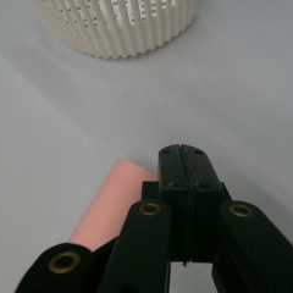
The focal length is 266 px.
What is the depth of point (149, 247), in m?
0.057
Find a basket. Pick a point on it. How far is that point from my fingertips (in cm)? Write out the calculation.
Where the fingertips would meet: at (174, 166), depth ≈ 11.2 cm
Basket: at (117, 24), depth ≈ 17.2 cm
Forward = object depth - fingertip depth = 17.2 - 11.2 = 6.0 cm
Right of the fingertips ≈ -3.2 cm
Down from the fingertips ≈ -8.9 cm
Distance = sqrt(forward^2 + right^2 + down^2) = sqrt(6.0^2 + (-3.2)^2 + (-8.9)^2) = 11.2 cm
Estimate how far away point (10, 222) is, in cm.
15.8
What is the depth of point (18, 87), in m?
0.205
